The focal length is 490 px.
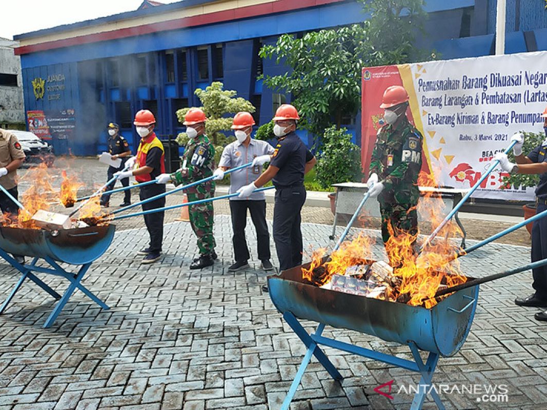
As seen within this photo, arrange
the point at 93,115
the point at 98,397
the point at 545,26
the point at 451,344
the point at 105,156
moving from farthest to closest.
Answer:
1. the point at 93,115
2. the point at 545,26
3. the point at 105,156
4. the point at 98,397
5. the point at 451,344

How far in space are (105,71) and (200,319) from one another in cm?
2582

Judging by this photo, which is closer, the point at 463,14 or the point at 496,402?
the point at 496,402

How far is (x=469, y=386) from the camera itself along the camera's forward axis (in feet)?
11.5

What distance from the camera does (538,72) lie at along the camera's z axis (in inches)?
368

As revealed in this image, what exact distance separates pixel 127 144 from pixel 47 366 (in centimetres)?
929

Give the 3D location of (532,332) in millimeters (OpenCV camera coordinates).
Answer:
(2338, 1153, 4417)

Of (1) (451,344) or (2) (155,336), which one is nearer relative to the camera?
(1) (451,344)

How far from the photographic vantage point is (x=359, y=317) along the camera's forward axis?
2.81 metres

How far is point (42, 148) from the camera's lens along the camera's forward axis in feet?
82.1

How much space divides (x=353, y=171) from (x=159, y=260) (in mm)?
5685

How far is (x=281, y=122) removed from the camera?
555cm

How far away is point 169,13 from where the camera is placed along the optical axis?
25051 mm

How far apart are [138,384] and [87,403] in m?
0.37

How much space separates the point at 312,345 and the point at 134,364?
1563mm

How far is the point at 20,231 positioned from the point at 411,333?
3.71 meters

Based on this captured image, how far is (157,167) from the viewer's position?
280 inches

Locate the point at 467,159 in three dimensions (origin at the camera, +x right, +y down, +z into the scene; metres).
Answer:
(4.06, -0.95, 10.28)

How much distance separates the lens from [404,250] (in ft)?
11.2

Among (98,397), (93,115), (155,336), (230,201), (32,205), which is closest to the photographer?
(98,397)

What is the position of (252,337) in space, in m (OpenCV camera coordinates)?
(-0.18, 1.19, 4.39)

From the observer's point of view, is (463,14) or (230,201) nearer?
(230,201)

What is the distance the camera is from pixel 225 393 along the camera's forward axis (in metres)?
3.43
